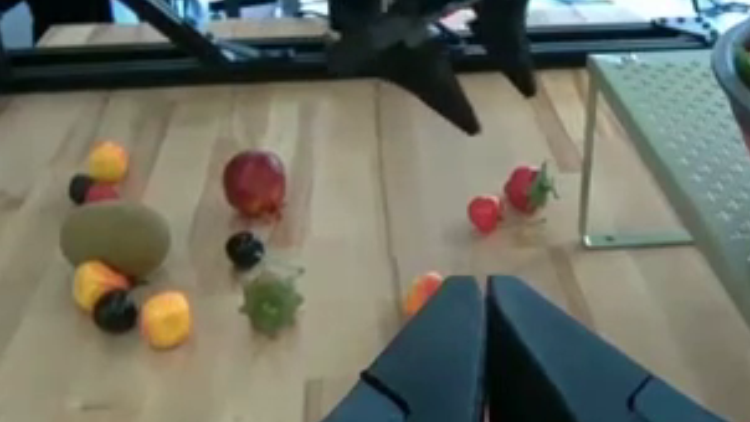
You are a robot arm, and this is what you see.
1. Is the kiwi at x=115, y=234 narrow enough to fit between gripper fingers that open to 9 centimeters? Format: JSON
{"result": true}
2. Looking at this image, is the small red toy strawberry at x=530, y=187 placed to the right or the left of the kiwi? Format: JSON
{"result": "right"}
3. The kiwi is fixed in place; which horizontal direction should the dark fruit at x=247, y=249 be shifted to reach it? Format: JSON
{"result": "left"}
